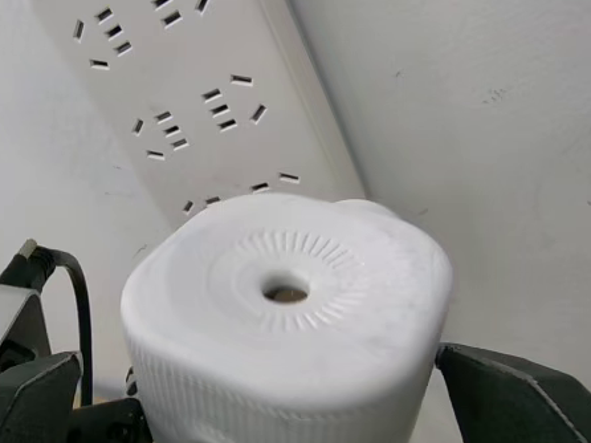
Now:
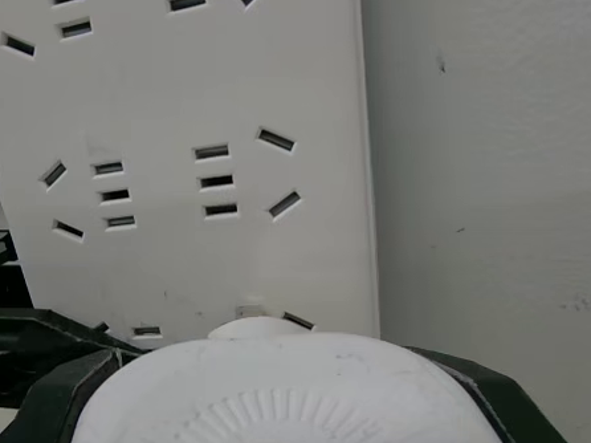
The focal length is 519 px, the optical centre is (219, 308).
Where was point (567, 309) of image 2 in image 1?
[490, 101]
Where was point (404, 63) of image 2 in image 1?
out of view
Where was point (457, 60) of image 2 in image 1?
out of view
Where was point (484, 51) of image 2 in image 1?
out of view
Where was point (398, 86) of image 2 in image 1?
out of view
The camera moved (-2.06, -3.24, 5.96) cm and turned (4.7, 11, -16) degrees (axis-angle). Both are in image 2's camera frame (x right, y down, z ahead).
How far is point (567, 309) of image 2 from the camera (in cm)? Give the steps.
In image 1: (490, 101)
Lens distortion: small
Corrected for the turn = (490, 101) rotated by (-4.7, -11, 16) degrees = (405, 223)
Parallax in x = 405 - 567 = -162 px
Pixels from centre = 405 - 219 = 186 px
Depth = (focal length · move right - pixels from centre · move ahead) / parallax = (519 · (-2.06) - 186 · 5.96) / (-162) = (-1069.14 - 1108.56) / (-162) = -2177.7 / (-162) = 13.4 cm
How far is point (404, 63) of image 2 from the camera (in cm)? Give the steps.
In image 1: out of view, so can't triangulate
Estimated depth ≈ 12.5 cm
